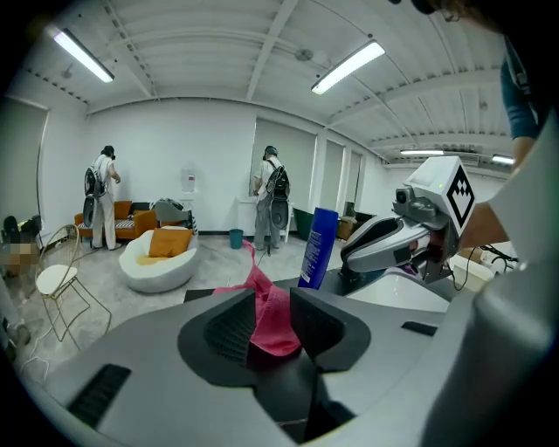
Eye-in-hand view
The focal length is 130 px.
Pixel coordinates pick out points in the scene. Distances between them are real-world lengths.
I want to know how far the point at (360, 122) is from the point at (308, 123).
The distance is about 1.18 meters.
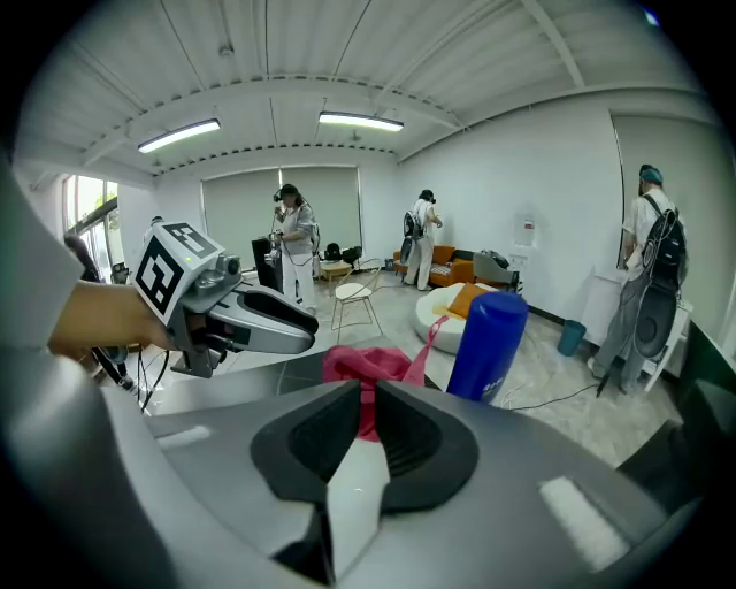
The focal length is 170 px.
I want to know how far the point at (444, 347) is from the point at (492, 162).
The distance is about 2.50 meters.
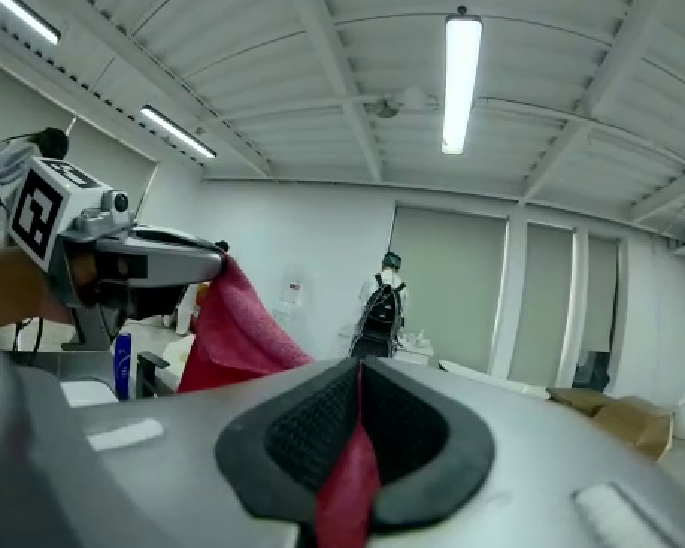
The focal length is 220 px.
I want to know how far the backpack at (378, 311) is from the point at (540, 84).
The distance is about 2.08 meters.
